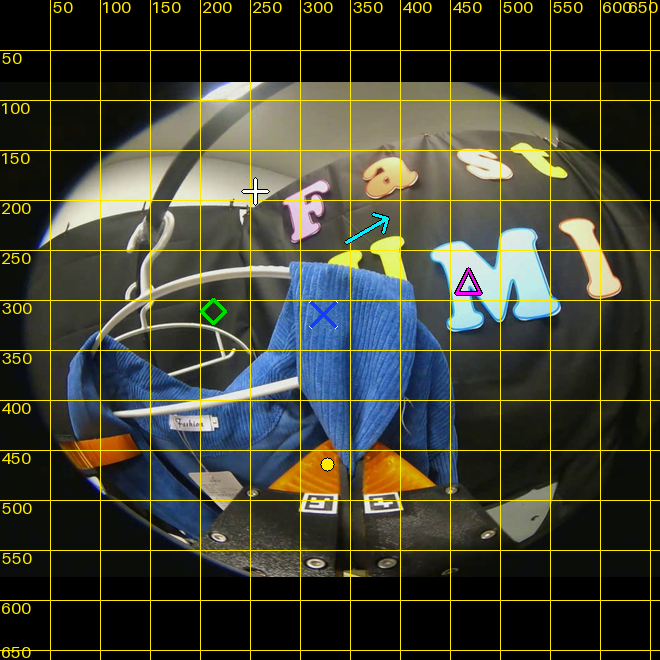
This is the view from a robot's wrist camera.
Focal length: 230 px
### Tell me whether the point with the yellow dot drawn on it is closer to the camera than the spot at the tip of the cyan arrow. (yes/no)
Yes

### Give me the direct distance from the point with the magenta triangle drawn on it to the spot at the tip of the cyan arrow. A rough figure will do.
37 centimeters

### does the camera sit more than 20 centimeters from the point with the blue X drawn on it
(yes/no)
No

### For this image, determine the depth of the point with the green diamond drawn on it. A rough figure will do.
95 centimeters

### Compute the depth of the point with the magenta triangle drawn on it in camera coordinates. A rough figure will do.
51 centimeters

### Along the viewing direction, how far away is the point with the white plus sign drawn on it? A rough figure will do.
185 centimeters

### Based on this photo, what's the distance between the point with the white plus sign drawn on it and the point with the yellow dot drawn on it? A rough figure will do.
264 centimeters

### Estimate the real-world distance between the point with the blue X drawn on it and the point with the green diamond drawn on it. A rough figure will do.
101 centimeters

